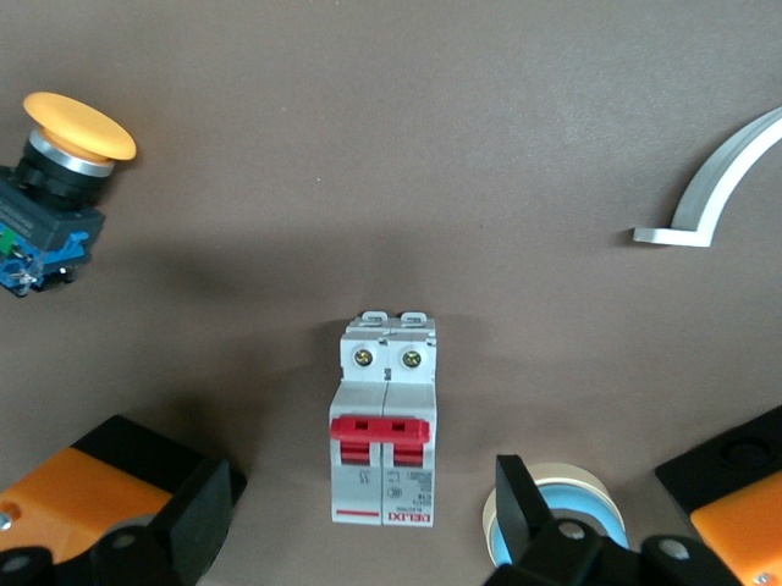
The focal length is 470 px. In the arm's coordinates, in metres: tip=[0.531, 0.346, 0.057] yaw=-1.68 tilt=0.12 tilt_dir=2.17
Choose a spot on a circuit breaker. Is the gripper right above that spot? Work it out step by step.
Circuit breaker: at (385, 421)
Where the gripper would land: (362, 466)
Offset right in the image ≈ 0.009 m
Offset up in the image ≈ 0.021 m
Image right, in the arm's axes = (cos(yaw), sin(yaw)) = (cos(-1.68), sin(-1.68)) = (-0.109, -0.994)
Image up, in the arm's axes = (-sin(yaw), cos(yaw)) = (0.994, -0.109)
Move = offset right · image right + offset up · image up = 0.009 · (-0.109, -0.994) + 0.021 · (0.994, -0.109) = (0.020, -0.011) m
Goal = tip + move = (0.531, 0.346) + (0.020, -0.011) = (0.551, 0.335) m
Length of the move = √(0.020² + (-0.011)²) = 0.023 m
Lined up (within 0.02 m)? 0.023 ≥ 0.02, so no
